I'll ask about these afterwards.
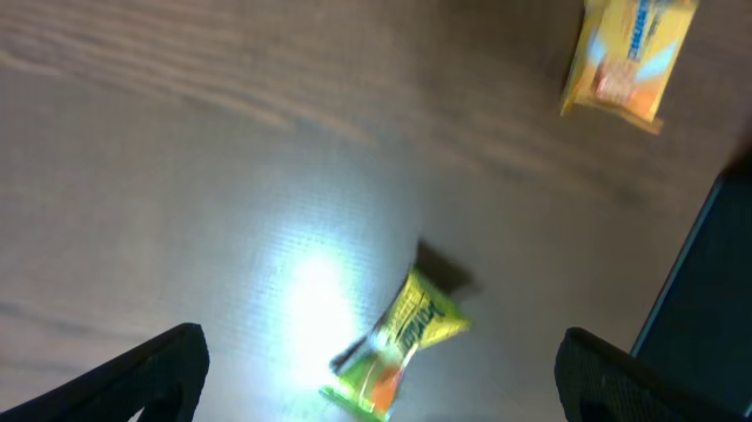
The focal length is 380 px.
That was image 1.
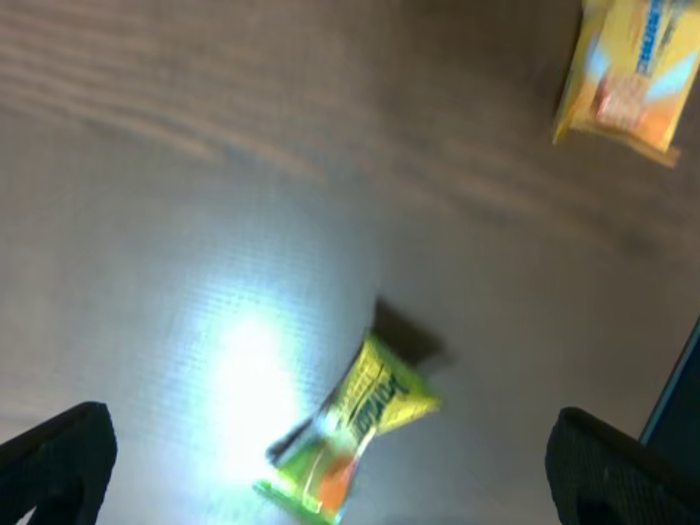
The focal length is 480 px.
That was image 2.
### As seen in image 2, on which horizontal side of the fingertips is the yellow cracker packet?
Right

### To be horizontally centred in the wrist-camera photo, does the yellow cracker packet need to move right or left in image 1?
Left

